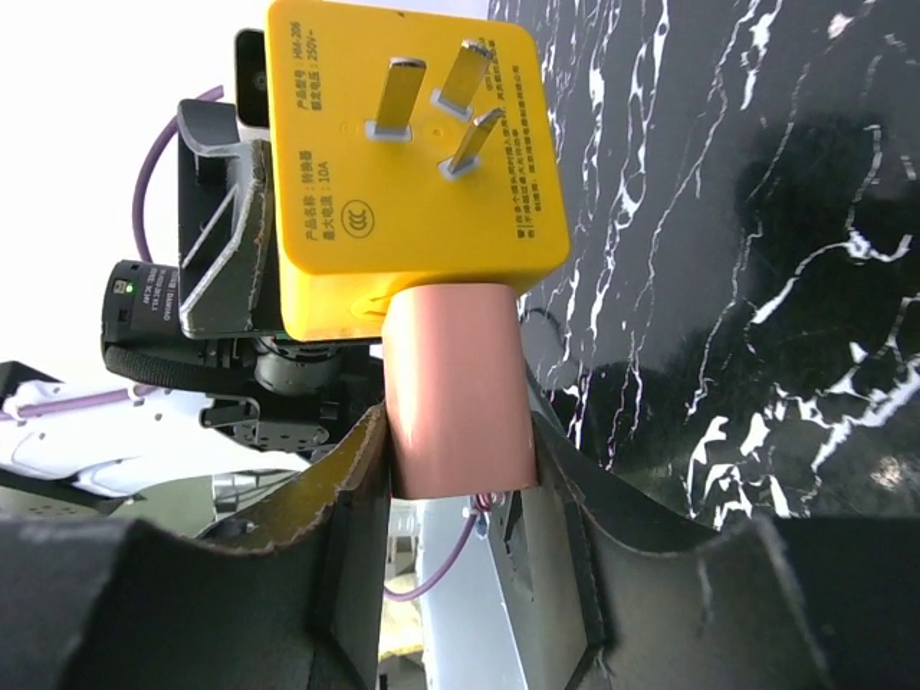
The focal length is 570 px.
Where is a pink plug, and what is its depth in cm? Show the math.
Position in the image: (457, 388)
Endpoints: (446, 284), (466, 493)
Apparent size = √((466 − 446)² + (493 − 284)²) = 210 px
Real size ≈ 4.3 cm
Depth = focal length × real size ÷ apparent size = 570 × 4.3 ÷ 210 = 11.7 cm
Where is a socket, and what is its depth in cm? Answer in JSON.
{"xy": [410, 158], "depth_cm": 11.3}
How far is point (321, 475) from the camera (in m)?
0.100
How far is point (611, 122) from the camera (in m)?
0.268
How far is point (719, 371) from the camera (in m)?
0.184
